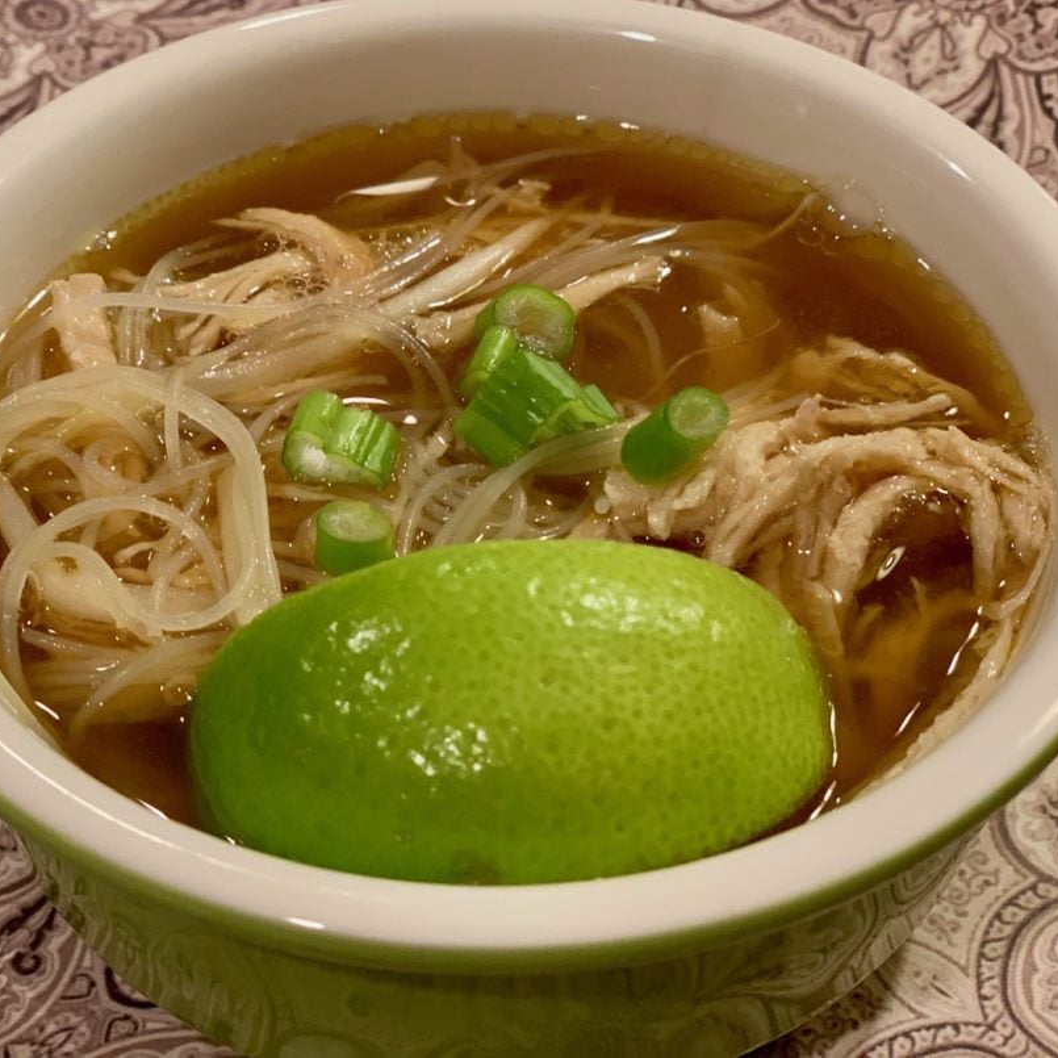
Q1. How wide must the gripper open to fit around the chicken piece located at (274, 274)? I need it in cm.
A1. 1

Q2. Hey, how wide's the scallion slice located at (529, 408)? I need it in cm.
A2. 1

